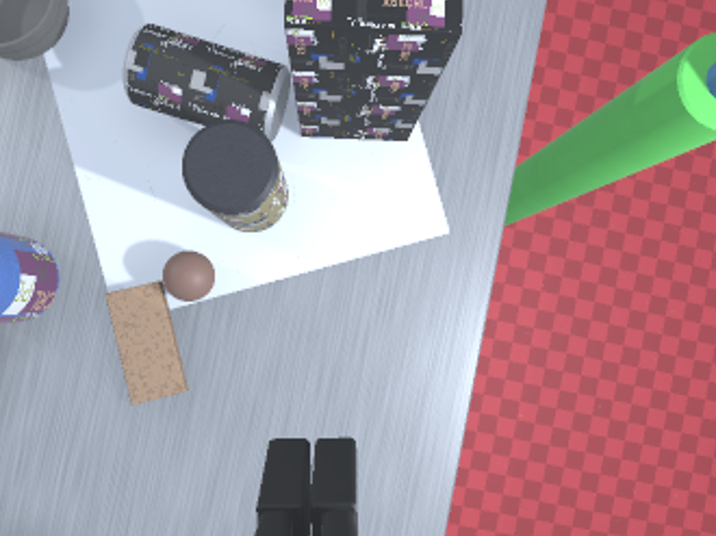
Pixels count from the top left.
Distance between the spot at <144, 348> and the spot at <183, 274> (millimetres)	79
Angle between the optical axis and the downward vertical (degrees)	4
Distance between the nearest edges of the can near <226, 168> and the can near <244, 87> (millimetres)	8
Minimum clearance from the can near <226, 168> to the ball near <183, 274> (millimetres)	32
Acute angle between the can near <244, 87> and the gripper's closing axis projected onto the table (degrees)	17
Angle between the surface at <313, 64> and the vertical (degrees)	0
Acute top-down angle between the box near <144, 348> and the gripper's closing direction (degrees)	77
